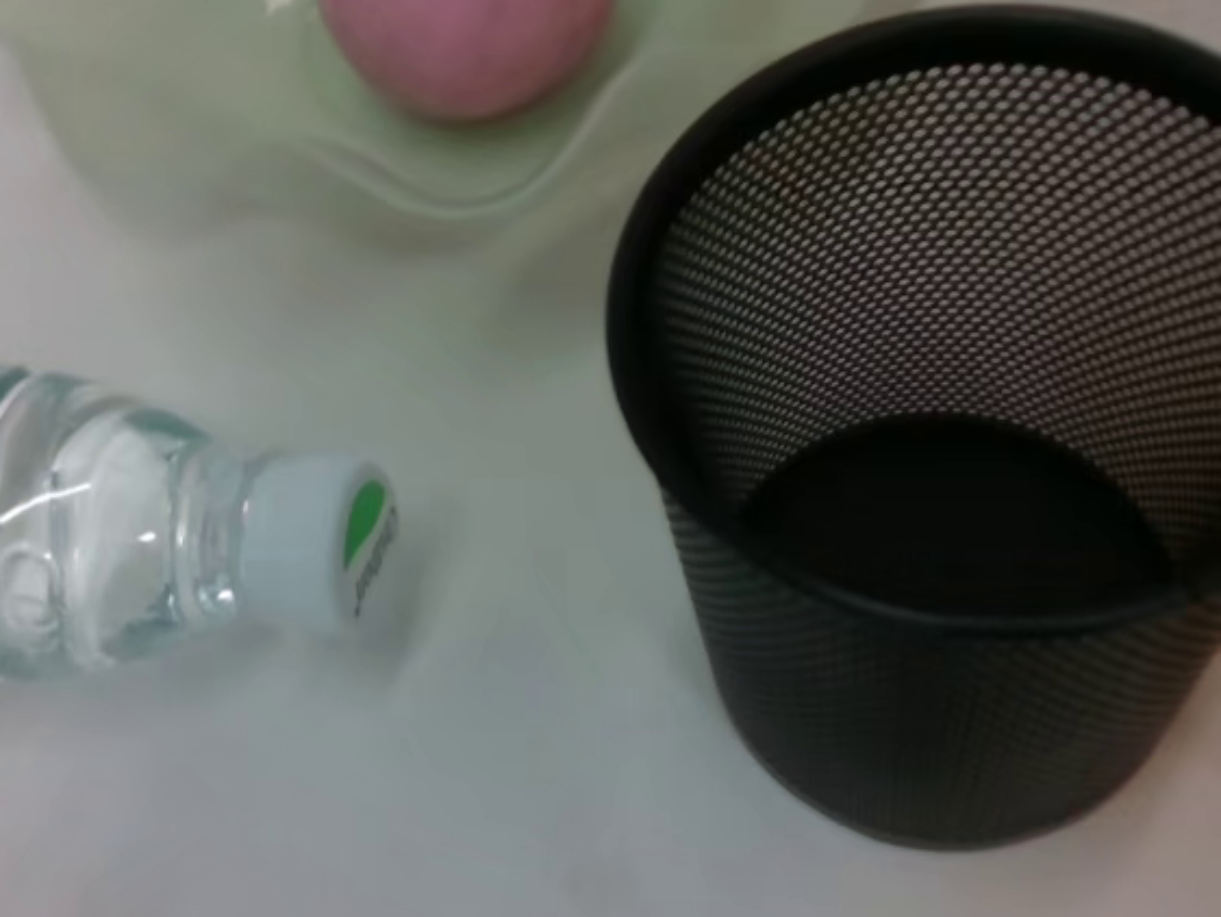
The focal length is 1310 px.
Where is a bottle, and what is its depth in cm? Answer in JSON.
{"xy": [70, 559], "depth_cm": 23.4}
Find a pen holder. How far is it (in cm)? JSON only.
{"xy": [928, 424], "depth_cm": 24.9}
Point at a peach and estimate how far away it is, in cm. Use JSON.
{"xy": [461, 48], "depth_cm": 27.0}
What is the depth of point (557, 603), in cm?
25.7
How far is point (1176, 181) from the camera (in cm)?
17.2
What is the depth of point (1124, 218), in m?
0.185
